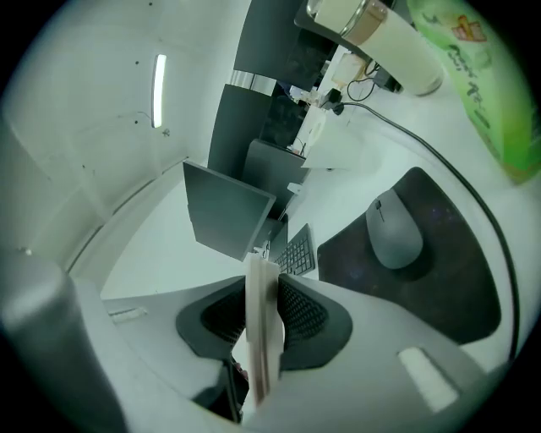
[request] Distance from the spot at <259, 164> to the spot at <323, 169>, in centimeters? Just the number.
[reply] 22.7
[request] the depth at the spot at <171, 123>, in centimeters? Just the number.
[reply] 205.6
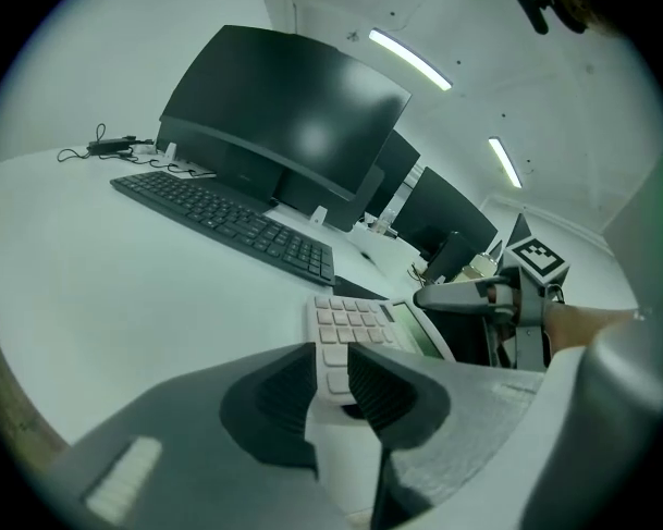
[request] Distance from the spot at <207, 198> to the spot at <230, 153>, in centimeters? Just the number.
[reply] 20.0
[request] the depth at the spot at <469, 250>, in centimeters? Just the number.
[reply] 59.9
